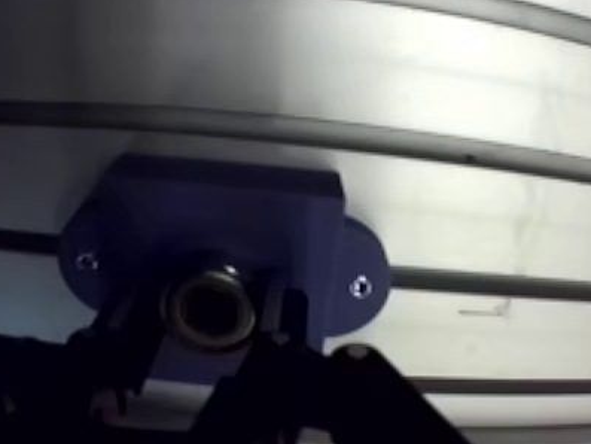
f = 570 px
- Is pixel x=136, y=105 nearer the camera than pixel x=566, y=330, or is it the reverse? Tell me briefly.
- Going with pixel x=136, y=105.
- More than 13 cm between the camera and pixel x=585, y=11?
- yes
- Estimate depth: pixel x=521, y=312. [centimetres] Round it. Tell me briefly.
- Roughly 21 cm.
